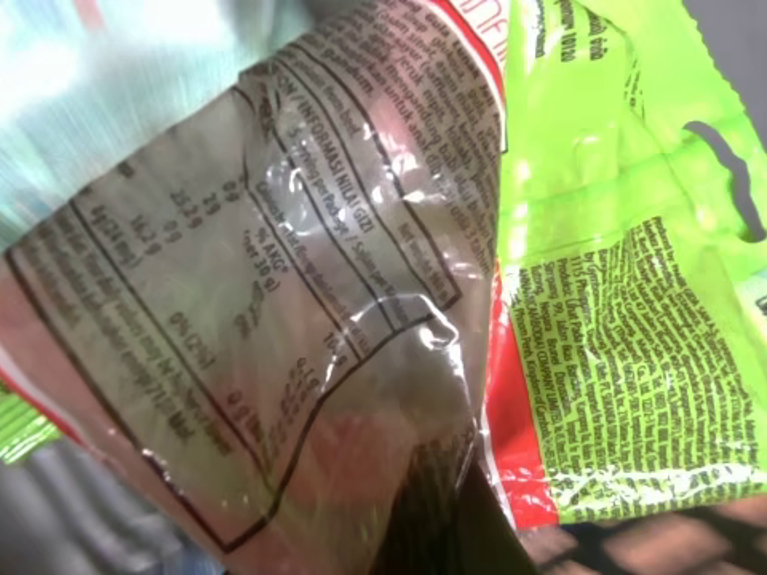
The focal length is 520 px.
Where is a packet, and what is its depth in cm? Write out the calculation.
Pixel: (230, 317)
Opposite edges: (169, 129), (456, 490)
Apparent size = √((456 − 169)² + (490 − 129)²) = 461 px
Actual size ≈ 6.7 cm
Distance = focal length × actual size ÷ apparent size = 520 × 6.7 ÷ 461 = 7.6 cm
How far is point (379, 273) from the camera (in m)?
0.080
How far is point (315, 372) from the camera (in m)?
0.075
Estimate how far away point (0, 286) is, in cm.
6.4
